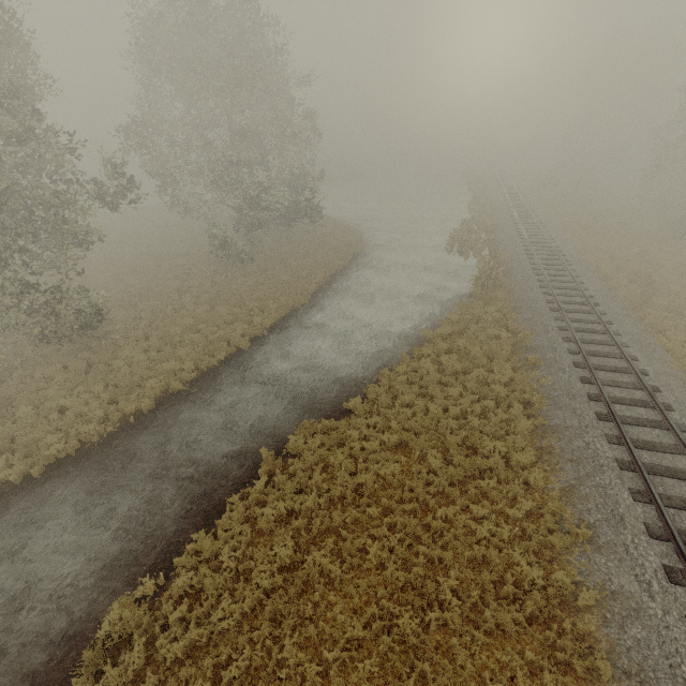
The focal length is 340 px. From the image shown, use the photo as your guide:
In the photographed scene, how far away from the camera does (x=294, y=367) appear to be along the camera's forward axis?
1623 centimetres

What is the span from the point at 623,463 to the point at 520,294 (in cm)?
1207

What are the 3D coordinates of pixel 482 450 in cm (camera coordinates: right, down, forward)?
(454, 350, 1114)

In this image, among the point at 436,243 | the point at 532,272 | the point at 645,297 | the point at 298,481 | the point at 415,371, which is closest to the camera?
the point at 298,481

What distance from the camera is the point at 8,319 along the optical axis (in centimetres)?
1552

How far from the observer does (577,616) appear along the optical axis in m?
7.45

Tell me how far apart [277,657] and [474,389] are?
10.3m

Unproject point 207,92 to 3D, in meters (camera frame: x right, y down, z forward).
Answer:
(-8.55, -15.78, 21.62)

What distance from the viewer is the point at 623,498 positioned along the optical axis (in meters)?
9.12

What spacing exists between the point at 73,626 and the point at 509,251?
29596mm

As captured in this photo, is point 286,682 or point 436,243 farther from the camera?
point 436,243

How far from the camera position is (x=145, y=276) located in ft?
87.8

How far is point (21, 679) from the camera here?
730 cm

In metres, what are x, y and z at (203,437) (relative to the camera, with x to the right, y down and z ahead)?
(-5.21, 3.53, 12.77)

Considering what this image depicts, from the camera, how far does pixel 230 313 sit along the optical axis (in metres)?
20.7

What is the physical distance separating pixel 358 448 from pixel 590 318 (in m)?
13.7

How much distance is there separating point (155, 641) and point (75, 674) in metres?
1.58

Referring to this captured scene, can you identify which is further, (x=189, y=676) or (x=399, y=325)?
(x=399, y=325)

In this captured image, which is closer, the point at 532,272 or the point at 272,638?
the point at 272,638

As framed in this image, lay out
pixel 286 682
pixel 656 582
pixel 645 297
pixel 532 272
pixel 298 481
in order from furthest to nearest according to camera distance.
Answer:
pixel 532 272
pixel 645 297
pixel 298 481
pixel 656 582
pixel 286 682

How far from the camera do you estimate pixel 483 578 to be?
808 centimetres
